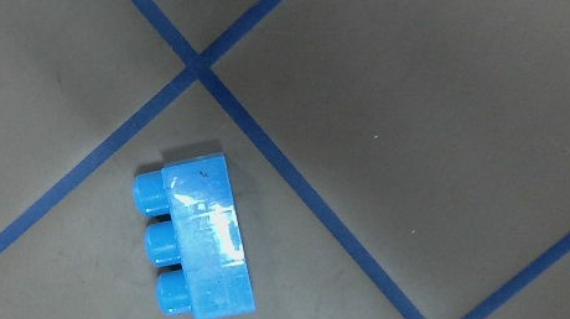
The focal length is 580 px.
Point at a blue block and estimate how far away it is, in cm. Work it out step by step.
Position in the image: (188, 191)
Endpoints: (147, 251), (240, 231)
Size in pixels = sqrt((240 - 147)^2 + (251 - 231)^2) = 95 px
Physical size ≈ 5.7 cm
Depth = focal length * physical size / size in pixels = 580 * 5.7 / 95 = 34.8 cm
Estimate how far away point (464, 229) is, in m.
0.358
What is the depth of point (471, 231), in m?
0.358
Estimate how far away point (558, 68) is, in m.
0.339
